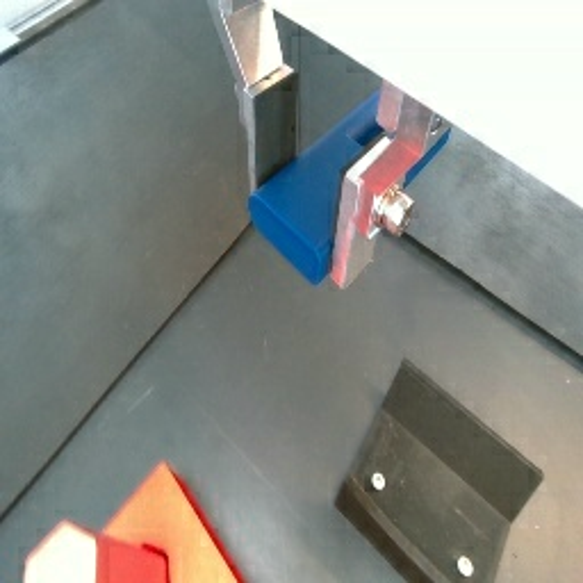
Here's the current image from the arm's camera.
1. Find the distance between pixel [338, 324] and the camera. [cm] Return JSON.
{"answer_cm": 36.6}
2. how much further back is pixel [449, 470] compared to pixel [253, 19]
[cm] Return JSON.
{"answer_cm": 17.6}
3. How far off is pixel [121, 370] from whoever took this picture, in cm? Return JSON.
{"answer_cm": 33.9}
